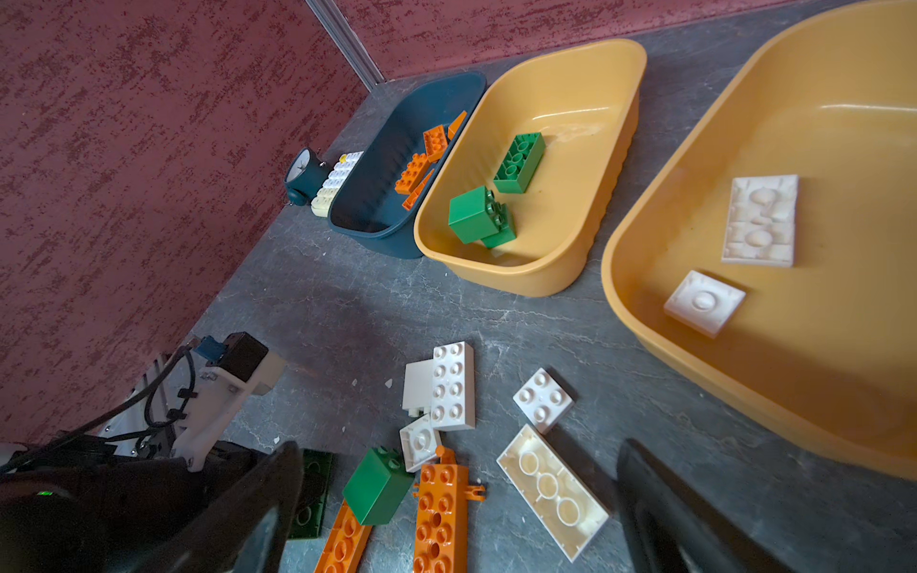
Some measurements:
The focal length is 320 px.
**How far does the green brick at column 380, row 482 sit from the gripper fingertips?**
Roughly 183 mm.

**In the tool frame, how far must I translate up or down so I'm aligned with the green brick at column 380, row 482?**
Down by 149 mm.

